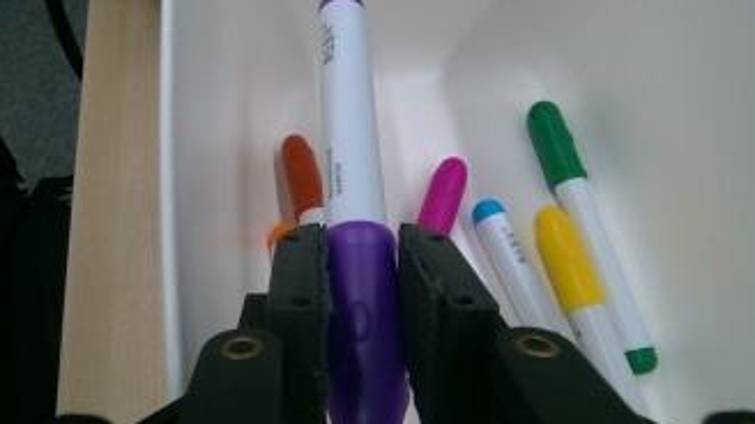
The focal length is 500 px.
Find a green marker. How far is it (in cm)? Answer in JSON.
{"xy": [565, 173], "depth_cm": 23.2}
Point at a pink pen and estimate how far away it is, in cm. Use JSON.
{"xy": [447, 187], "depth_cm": 22.8}
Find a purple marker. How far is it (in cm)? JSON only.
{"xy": [369, 383], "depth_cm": 8.5}
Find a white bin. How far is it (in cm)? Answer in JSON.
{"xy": [657, 40], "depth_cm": 20.3}
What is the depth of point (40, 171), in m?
0.953
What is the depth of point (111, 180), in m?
0.250
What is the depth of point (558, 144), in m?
0.236
